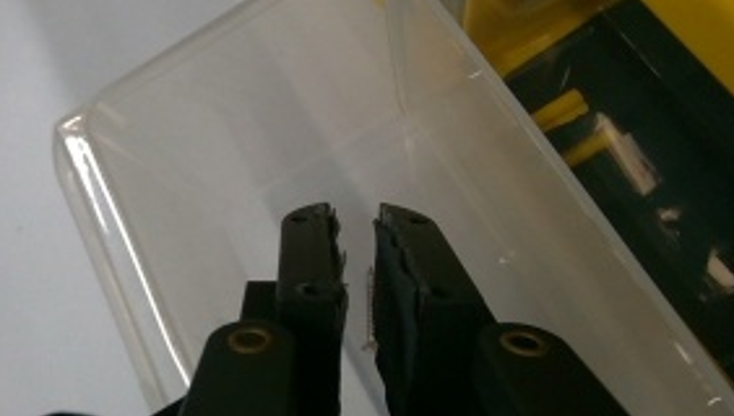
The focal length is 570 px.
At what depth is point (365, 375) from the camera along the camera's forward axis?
185mm

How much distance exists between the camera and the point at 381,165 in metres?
0.204

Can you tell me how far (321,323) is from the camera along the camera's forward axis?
0.075 metres

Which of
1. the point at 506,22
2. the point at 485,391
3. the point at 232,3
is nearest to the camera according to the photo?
the point at 485,391

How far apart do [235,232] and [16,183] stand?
0.327ft

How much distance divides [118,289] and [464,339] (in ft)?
0.519

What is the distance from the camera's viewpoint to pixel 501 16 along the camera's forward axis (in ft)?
0.560

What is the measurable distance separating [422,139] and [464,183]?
0.022m

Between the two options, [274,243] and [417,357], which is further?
[274,243]

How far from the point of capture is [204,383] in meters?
0.060

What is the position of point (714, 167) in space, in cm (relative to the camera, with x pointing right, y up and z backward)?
(10.3, 1.2, -18.3)

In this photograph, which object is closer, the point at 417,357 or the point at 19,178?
the point at 417,357

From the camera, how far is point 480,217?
195 millimetres

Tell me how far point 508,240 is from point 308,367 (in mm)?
129

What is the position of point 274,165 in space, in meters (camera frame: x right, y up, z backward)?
(-0.034, 0.016, -0.205)

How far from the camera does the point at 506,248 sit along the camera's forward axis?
0.626ft

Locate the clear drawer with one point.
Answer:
[175,180]

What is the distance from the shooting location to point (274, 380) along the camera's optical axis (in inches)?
2.42
